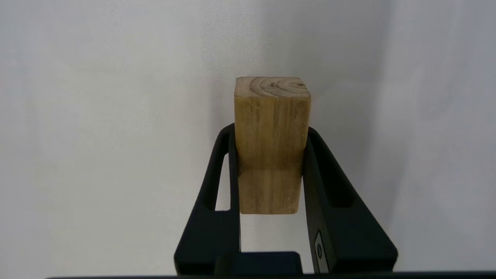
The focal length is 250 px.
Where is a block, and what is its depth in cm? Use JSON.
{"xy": [271, 140], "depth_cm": 10.5}
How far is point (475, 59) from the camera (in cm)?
12.1
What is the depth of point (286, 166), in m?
0.111
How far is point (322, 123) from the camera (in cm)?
13.9
